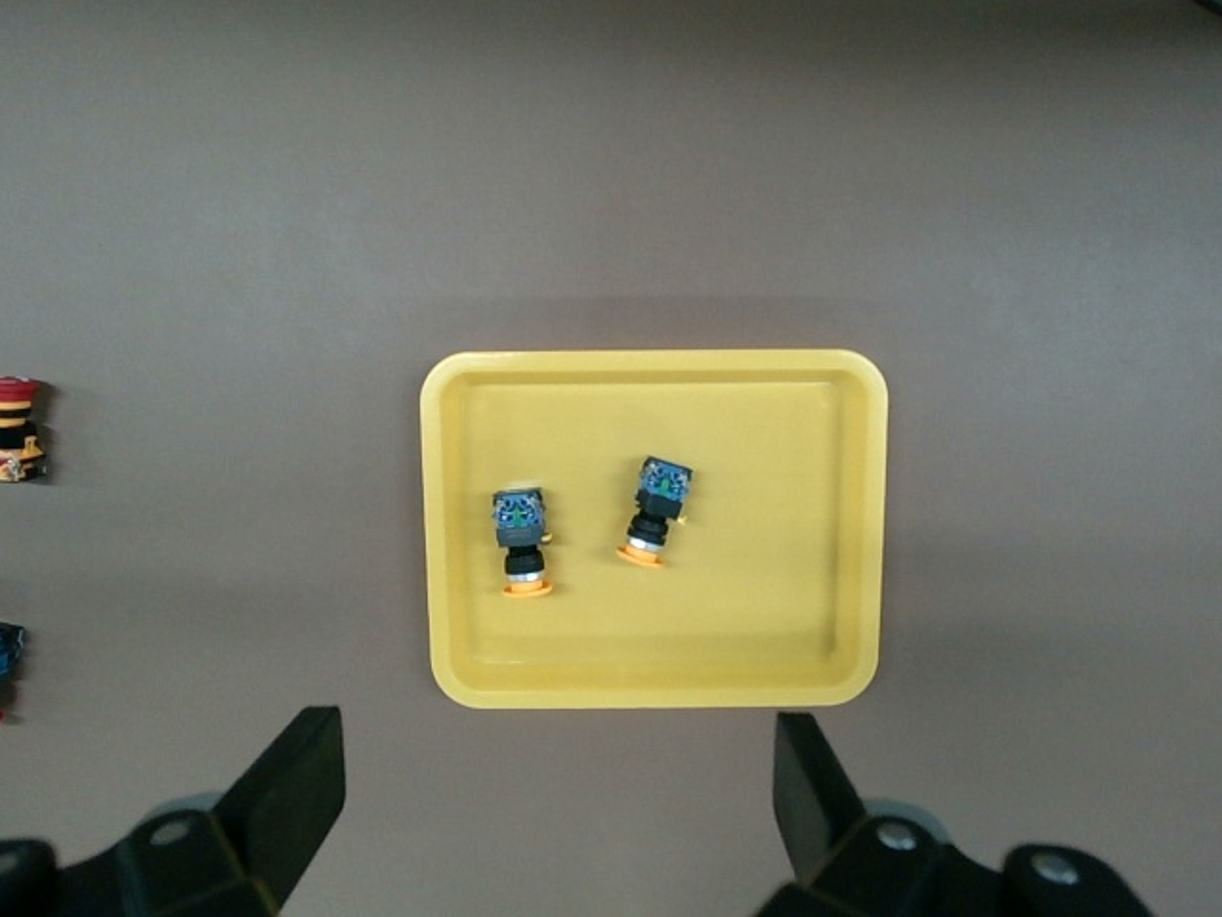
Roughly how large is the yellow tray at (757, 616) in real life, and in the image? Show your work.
True span ~ 33.4 cm
Opposite edges: (427, 531), (883, 527)
Apparent span = sqrt((883 - 427)**2 + (531 - 527)**2) = 456 px
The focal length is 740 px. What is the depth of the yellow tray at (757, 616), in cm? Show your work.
Depth = focal length * true span / apparent span = 740 * 33.4 / 456 = 54.2 cm
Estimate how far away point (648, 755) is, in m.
0.587
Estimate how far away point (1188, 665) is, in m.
0.576
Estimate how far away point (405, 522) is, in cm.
56.7
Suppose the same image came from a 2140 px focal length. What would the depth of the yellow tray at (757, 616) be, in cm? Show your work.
Depth = focal length * true span / apparent span = 2140 * 33.4 / 456 = 156.7 cm
